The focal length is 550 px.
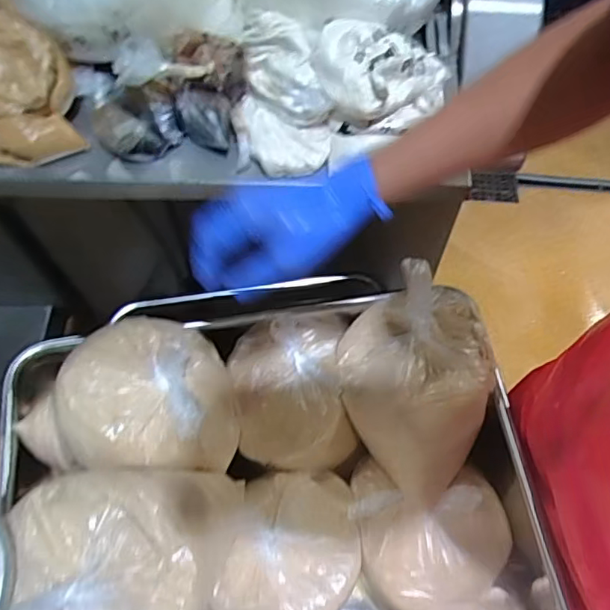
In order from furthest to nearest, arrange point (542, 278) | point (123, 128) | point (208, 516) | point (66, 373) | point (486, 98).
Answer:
point (542, 278) → point (66, 373) → point (208, 516) → point (123, 128) → point (486, 98)

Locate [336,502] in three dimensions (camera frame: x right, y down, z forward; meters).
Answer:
(0.048, 0.289, 0.780)

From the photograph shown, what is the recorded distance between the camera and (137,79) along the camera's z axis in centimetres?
58.6

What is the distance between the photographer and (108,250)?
131.3 cm

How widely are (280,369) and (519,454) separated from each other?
1.187 ft

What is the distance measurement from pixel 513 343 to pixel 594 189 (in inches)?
27.55

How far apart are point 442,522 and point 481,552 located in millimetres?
69

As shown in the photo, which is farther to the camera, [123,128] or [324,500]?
[324,500]

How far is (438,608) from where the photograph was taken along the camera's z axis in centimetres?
71.6

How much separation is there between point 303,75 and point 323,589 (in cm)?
62.5

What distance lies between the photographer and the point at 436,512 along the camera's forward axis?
0.737 metres

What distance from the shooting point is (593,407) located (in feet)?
1.565

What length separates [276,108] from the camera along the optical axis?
615mm

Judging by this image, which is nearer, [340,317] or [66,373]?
[66,373]

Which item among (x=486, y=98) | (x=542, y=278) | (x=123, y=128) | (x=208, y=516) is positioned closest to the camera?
(x=486, y=98)

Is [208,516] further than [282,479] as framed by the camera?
No

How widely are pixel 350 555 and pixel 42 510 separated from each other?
38.7 cm

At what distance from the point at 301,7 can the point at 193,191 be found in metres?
0.219

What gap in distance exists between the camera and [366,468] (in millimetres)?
797

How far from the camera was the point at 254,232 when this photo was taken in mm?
462

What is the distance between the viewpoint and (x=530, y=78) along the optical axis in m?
0.409

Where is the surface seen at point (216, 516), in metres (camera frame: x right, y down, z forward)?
(-0.106, 0.262, 0.674)

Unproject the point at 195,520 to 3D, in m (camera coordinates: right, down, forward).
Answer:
(-0.123, 0.249, 0.630)
